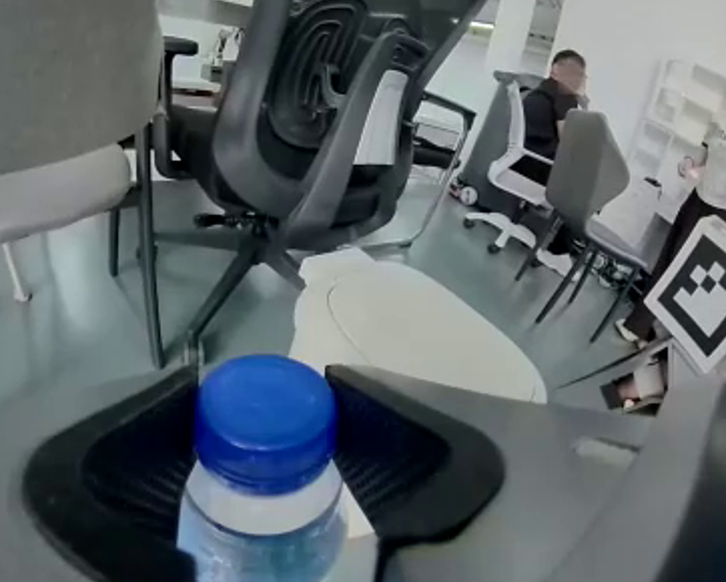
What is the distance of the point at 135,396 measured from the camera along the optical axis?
0.234 feet

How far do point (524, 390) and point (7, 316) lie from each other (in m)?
1.01

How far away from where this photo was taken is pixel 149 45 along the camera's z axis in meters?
0.20

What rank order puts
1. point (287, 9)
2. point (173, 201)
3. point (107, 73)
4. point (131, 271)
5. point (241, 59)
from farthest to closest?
point (173, 201), point (131, 271), point (241, 59), point (287, 9), point (107, 73)

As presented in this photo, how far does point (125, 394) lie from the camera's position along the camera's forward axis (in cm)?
7.1

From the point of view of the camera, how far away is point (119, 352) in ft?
1.79

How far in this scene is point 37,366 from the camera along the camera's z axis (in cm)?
41.6

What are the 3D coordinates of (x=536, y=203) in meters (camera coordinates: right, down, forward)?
(0.930, -0.410, 1.555)

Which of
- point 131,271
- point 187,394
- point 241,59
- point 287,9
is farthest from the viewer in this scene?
point 131,271

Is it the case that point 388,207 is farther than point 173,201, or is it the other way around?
point 173,201

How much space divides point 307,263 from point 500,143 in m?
2.17

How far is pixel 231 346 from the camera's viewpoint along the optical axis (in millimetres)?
697

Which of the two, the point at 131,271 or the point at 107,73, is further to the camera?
the point at 131,271

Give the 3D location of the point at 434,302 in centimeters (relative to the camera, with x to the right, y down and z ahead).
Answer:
(9.3, 1.5, 41.7)

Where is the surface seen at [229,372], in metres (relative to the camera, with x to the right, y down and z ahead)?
(-0.044, 0.030, 0.098)

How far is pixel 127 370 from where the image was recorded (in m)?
0.53

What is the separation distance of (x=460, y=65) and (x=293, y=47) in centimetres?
610.0

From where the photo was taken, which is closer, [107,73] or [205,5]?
[107,73]

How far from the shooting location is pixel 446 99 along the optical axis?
0.95m

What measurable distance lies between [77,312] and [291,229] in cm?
61.0

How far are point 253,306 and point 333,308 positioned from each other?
0.56 metres

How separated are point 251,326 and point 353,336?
0.54 meters

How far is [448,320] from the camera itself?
1.287 feet
